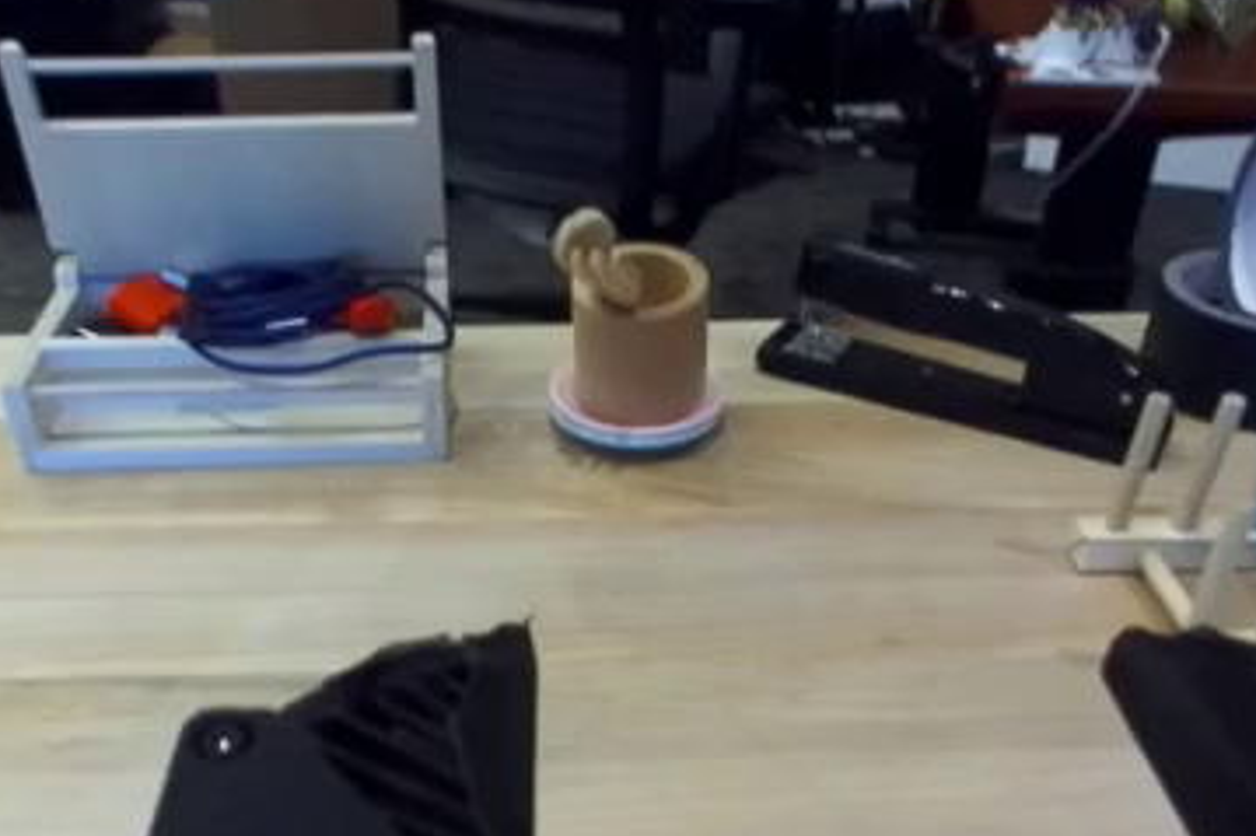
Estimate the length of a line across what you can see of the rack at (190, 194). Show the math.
Physical size ~ 18.6 cm
Edge pixels: (58, 256), (442, 249)
Size in pixels = sqrt((442 - 58)**2 + (256 - 249)**2) = 384 px
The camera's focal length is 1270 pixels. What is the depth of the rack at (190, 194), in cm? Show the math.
Depth = focal length * physical size / size in pixels = 1270 * 18.6 / 384 = 61.5 cm
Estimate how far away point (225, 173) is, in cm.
59.2
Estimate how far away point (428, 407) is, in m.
0.541
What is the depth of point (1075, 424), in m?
0.554
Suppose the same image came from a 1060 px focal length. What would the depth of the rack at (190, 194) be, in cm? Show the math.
Depth = focal length * physical size / size in pixels = 1060 * 18.6 / 384 = 51.3 cm
